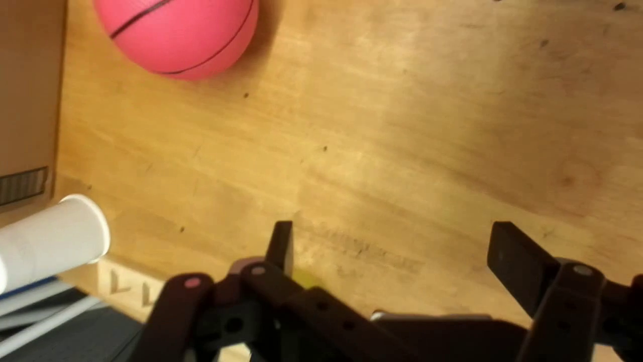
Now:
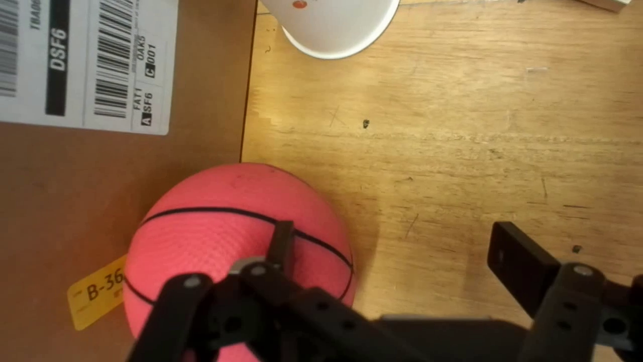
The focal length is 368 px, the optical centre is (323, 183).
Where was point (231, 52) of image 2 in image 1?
out of view
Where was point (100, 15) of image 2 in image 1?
out of view
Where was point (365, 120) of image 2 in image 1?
out of view
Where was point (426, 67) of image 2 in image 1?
out of view
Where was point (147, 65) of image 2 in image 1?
out of view
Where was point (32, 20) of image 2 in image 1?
out of view
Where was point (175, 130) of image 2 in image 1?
out of view
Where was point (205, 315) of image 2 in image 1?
on the gripper
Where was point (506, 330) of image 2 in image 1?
on the gripper
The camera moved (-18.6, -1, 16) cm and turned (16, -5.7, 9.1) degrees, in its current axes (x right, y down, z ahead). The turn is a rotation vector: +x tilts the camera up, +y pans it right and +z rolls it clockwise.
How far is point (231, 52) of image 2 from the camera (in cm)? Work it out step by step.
Match in image 1: out of view, so can't triangulate
Estimated depth ≈ 25.7 cm
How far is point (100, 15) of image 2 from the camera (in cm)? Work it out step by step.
Match in image 1: out of view, so can't triangulate
Estimated depth ≈ 16.4 cm
